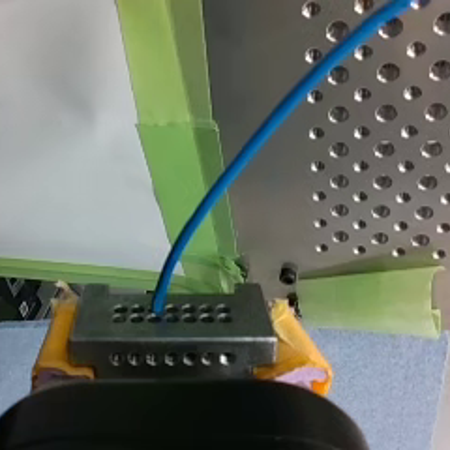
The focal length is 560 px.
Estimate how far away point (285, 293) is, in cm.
36.2
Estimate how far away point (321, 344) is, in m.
0.394
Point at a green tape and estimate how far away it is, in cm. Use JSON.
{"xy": [381, 300], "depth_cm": 32.4}
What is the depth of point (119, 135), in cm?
30.5
